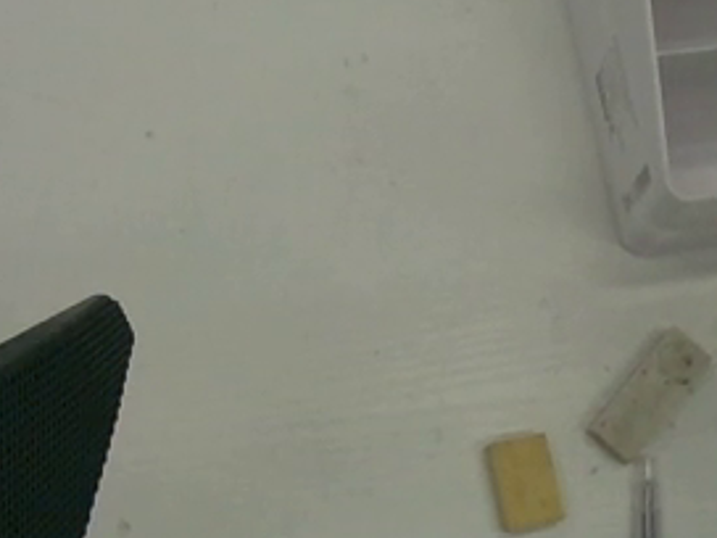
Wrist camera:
How distant is the small white rectangular plastic organizer at (607, 64) from point (48, 481)? Give it in cm. Leave out the unit. Answer: 31.9
distance camera the pale grey eraser at (652, 394)
Give it in cm. Leave out the unit. Answer: 39.0
Please tell me the depth of point (531, 309) as seen from the camera. Give it in cm. Leave out the unit. Answer: 40.9
depth of the small tan rectangular eraser at (523, 481)
Give it in cm. Leave out the unit. Answer: 37.9
Please determine whether point (48, 481) is closer to the camera than point (349, 119). Answer: Yes.
Checking: how far is point (678, 220) from my camera right now? Give it in cm. Leave out the unit. Answer: 36.8
